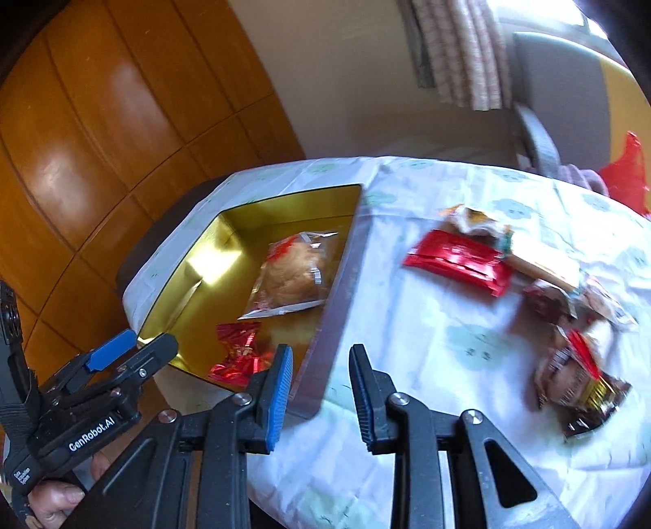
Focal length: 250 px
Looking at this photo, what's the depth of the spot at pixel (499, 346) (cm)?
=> approximately 17.5 centimetres
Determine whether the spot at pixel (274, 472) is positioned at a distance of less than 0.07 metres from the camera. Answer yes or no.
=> no
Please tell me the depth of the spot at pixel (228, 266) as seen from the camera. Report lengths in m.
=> approximately 0.393 metres
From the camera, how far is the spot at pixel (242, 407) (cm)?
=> approximately 7.1 centimetres
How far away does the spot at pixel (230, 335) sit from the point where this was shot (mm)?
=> approximately 257 millimetres
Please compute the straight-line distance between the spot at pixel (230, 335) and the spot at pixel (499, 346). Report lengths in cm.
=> approximately 27.1 centimetres
